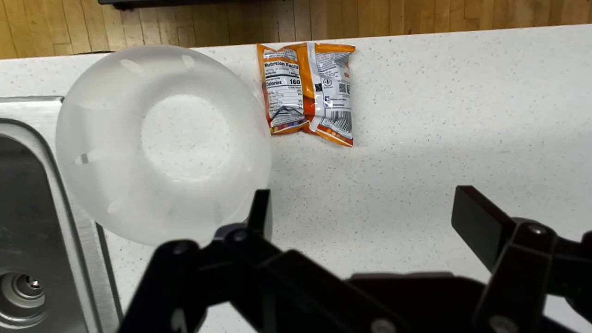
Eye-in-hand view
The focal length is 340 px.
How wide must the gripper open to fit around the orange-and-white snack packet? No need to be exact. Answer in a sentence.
My estimate is 98 mm.
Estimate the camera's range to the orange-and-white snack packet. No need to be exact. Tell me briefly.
379 mm or so.
